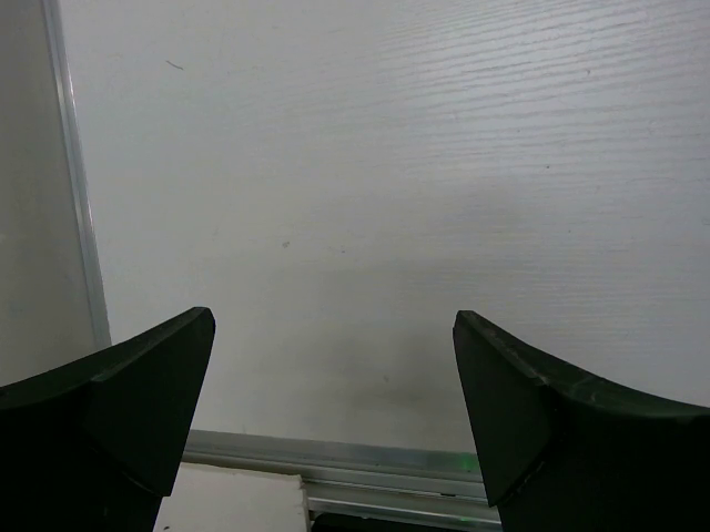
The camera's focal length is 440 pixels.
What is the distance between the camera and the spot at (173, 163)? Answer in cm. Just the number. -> 28.9
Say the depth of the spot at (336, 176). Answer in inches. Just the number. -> 10.1
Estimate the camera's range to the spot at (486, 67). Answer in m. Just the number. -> 0.225
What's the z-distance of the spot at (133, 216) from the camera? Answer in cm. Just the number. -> 30.6
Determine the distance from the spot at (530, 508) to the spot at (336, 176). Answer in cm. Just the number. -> 20.4
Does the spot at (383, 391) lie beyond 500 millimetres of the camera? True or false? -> false
